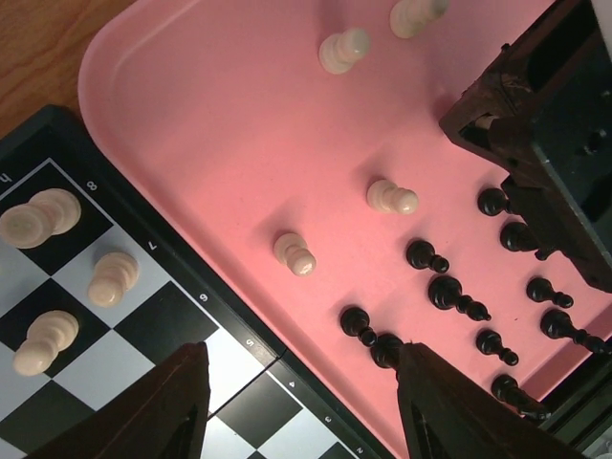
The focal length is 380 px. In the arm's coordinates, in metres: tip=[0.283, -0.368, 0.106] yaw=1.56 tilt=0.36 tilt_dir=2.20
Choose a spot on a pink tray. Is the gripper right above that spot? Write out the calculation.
Pink tray: at (211, 102)
Going straight down, the gripper lands at: (250, 264)
Offset right in the picture ≈ -0.015 m
Offset up in the picture ≈ 0.074 m
Picture right, in the arm's axes = (cos(yaw), sin(yaw)) = (cos(1.56), sin(1.56)) = (0.011, 1.000)
Picture up, in the arm's axes = (-sin(yaw), cos(yaw)) = (-1.000, 0.011)
Move = offset right × picture right + offset up × picture up = -0.015 × (0.011, 1.000) + 0.074 × (-1.000, 0.011) = (-0.074, -0.014) m
Target = tip + move = (0.283, -0.368) + (-0.074, -0.014) = (0.209, -0.382) m
Distance to move = √((-0.074)² + (-0.014)²) = 0.075 m
Lined up (within 0.02 m)? 0.075 ≥ 0.02, so no
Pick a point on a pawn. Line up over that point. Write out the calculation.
Pawn: at (340, 50)
Going straight down, the gripper lands at: (250, 264)
Offset right in the picture ≈ 0.036 m
Offset up in the picture ≈ 0.093 m
Picture right, in the arm's axes = (cos(yaw), sin(yaw)) = (cos(1.56), sin(1.56)) = (0.011, 1.000)
Picture up, in the arm's axes = (-sin(yaw), cos(yaw)) = (-1.000, 0.011)
Move = offset right × picture right + offset up × picture up = 0.036 × (0.011, 1.000) + 0.093 × (-1.000, 0.011) = (-0.093, 0.037) m
Target = tip + move = (0.283, -0.368) + (-0.093, 0.037) = (0.190, -0.331) m
Distance to move = √((-0.093)² + 0.037²) = 0.100 m
Lined up to begin with (within 0.02 m)? 0.100 ≥ 0.02, so no
